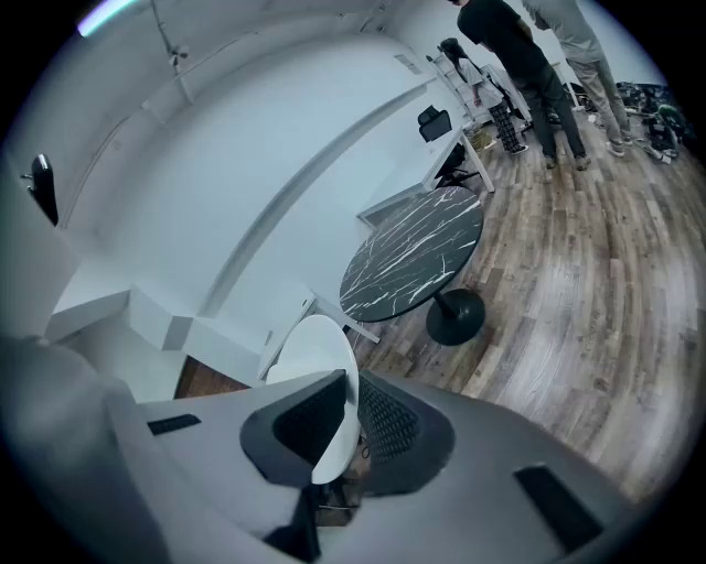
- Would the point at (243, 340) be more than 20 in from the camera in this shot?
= Yes
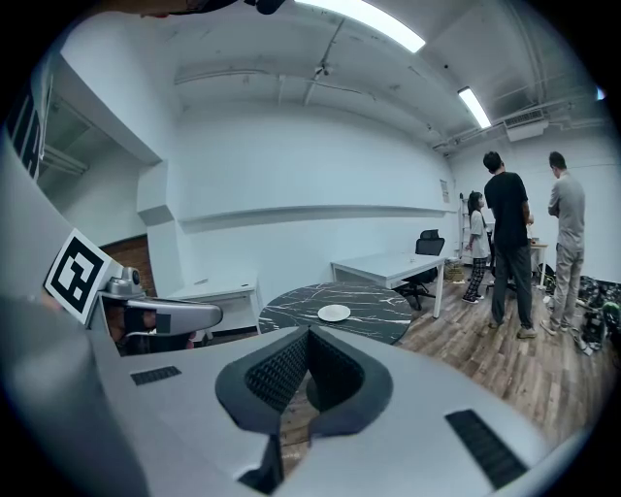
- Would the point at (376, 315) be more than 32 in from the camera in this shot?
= No
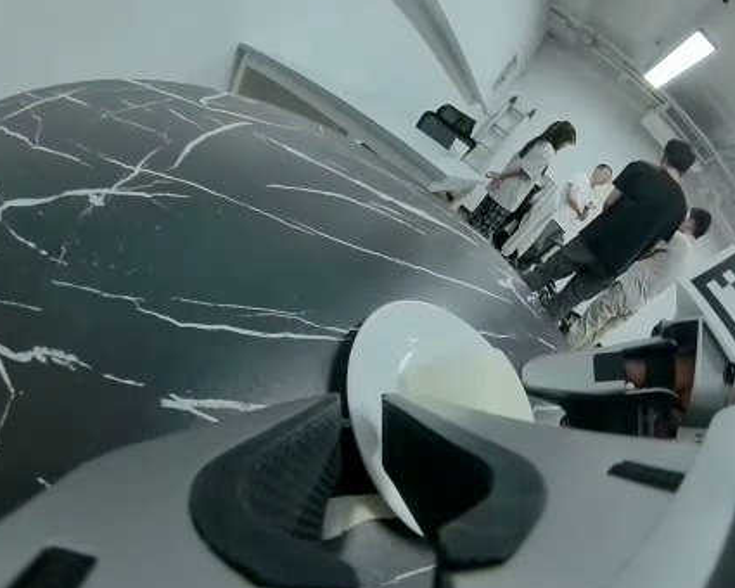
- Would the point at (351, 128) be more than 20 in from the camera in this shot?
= Yes
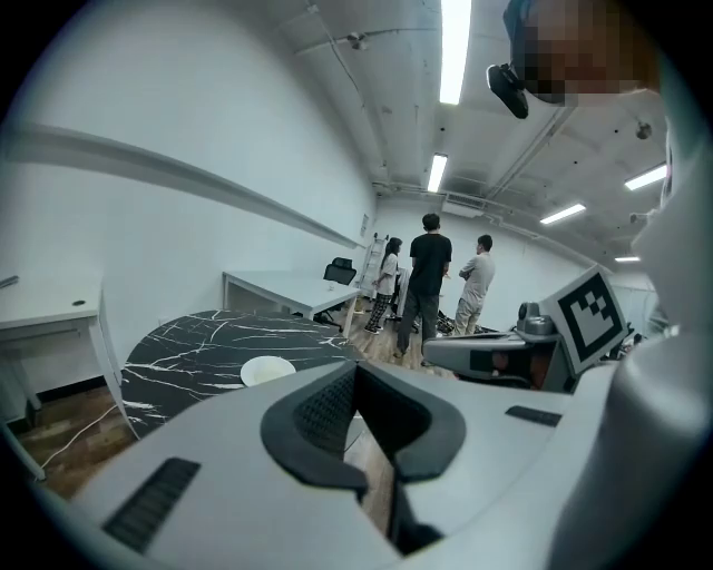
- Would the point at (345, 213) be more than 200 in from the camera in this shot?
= No
